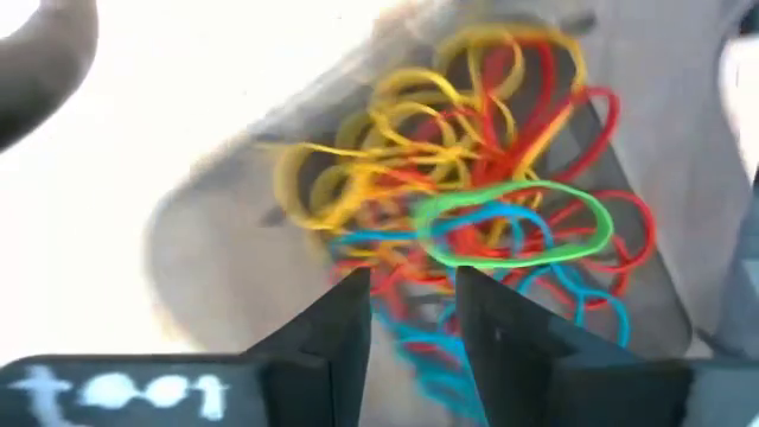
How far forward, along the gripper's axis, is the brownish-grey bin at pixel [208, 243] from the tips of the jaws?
6.2 cm forward.

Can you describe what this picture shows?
A dark two-fingered gripper is positioned over a pile of yellow, red, blue and green rubber bands in a grey container, with a bright white area to the left.

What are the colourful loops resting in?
A grey tray or bin

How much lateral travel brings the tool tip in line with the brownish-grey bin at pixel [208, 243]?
Close to 8.9 cm to the left.

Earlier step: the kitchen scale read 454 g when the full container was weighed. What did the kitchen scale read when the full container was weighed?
The kitchen scale read 454 g.

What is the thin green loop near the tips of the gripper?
It is a green rubber band.

